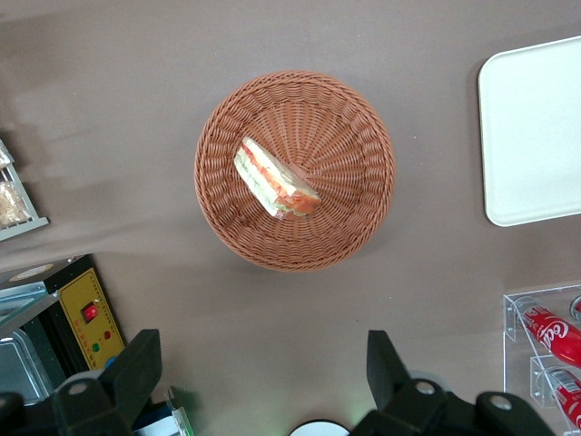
- farther from camera (the sandwich at column 272, row 178 vs the basket at column 354, row 209): the basket
- estimated depth of the tray at column 536, row 135: 543 millimeters
- width of the basket at column 354, row 209: 292 millimeters
